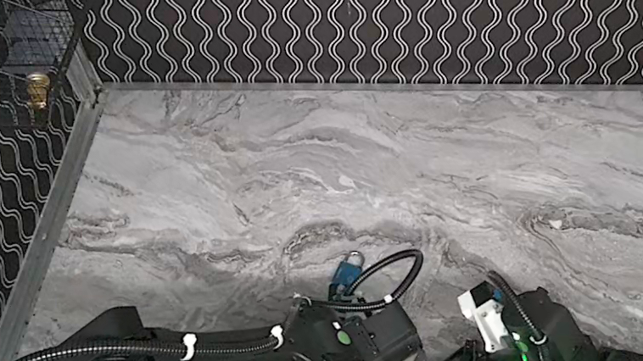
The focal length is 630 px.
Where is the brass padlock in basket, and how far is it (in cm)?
(38, 82), 82.8 cm
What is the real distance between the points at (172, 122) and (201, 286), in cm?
34.9
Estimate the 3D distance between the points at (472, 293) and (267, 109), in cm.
57.1
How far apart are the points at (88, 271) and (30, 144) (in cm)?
25.3
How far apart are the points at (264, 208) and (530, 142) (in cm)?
48.7
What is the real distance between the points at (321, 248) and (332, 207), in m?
0.081
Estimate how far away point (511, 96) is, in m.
1.219
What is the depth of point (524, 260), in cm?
99.3
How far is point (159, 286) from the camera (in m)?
0.965
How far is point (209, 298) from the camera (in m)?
0.947
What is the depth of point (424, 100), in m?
1.201
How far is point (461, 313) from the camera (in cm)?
79.6
